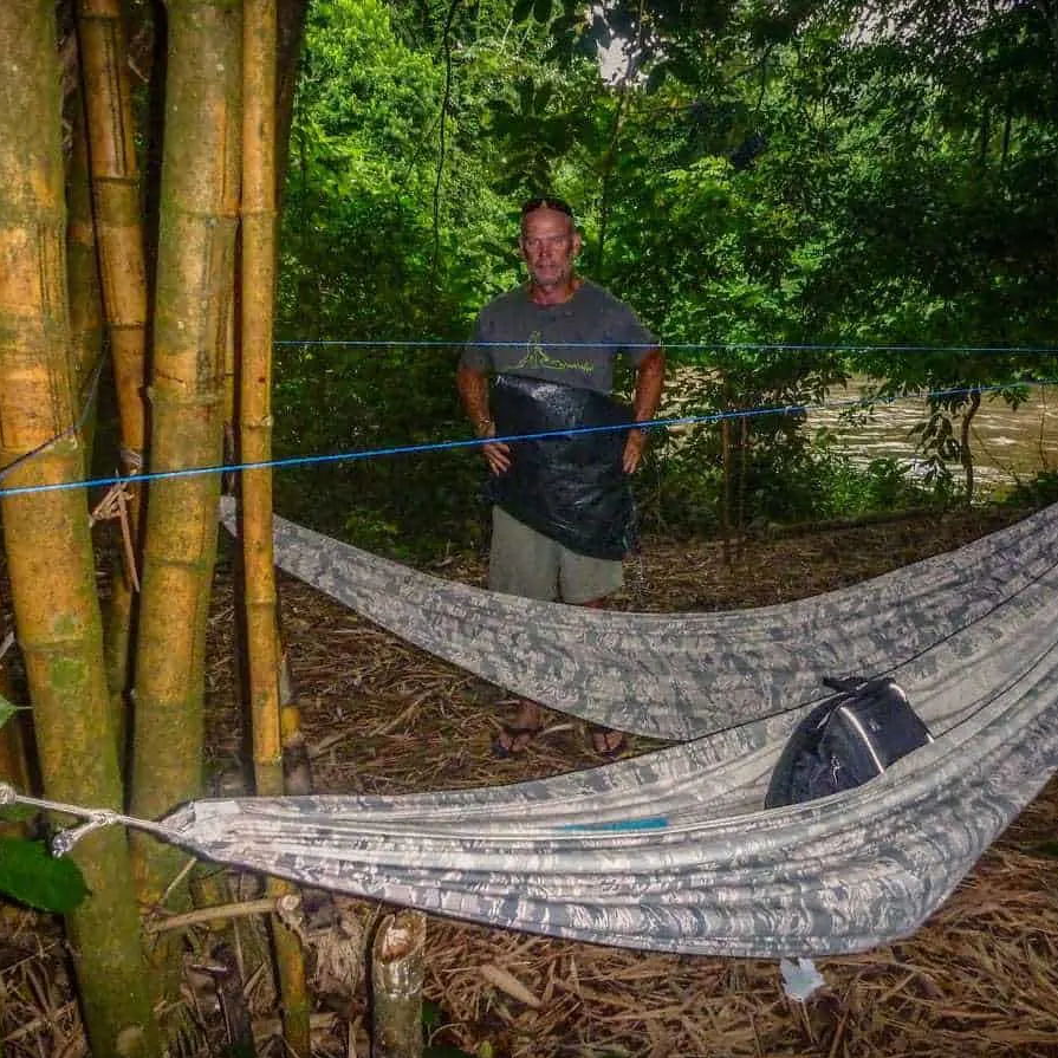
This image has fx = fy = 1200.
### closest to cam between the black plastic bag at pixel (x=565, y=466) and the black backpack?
black backpack

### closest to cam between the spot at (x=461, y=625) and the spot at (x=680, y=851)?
spot at (x=680, y=851)

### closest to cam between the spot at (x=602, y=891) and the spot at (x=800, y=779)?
spot at (x=602, y=891)

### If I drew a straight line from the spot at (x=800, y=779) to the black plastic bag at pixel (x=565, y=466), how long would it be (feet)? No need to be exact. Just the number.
4

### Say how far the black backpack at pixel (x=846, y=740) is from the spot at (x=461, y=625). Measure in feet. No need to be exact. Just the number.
4

